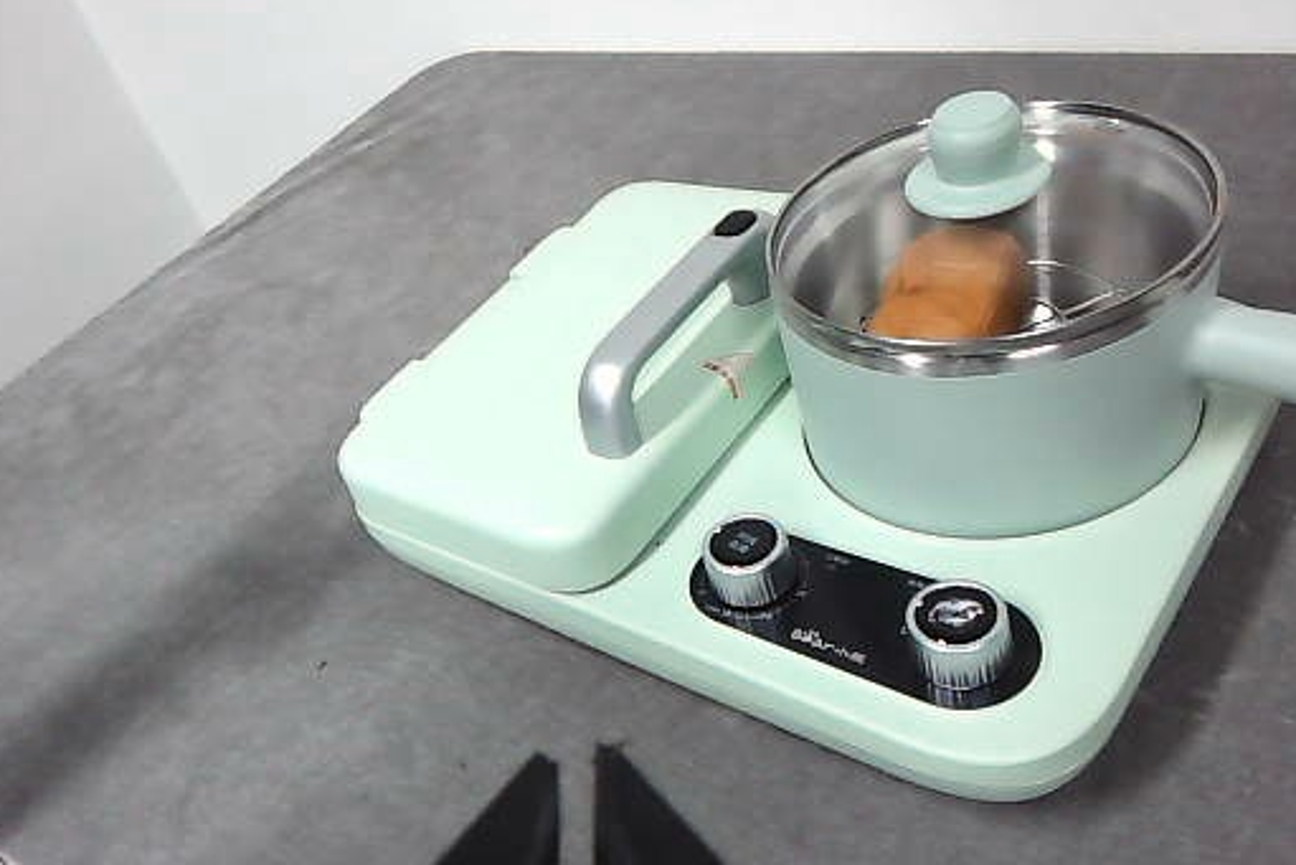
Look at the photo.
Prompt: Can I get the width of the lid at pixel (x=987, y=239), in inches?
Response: 3.8 inches wide.

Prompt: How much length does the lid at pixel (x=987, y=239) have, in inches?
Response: Best guess, 6.0 inches.

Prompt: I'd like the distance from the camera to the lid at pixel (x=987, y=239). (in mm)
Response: It's about 416 millimetres away.

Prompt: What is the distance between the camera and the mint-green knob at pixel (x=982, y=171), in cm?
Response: I'd estimate 39.1 centimetres.

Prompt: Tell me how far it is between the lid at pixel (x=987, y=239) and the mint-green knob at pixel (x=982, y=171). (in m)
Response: It's about 0.032 metres.

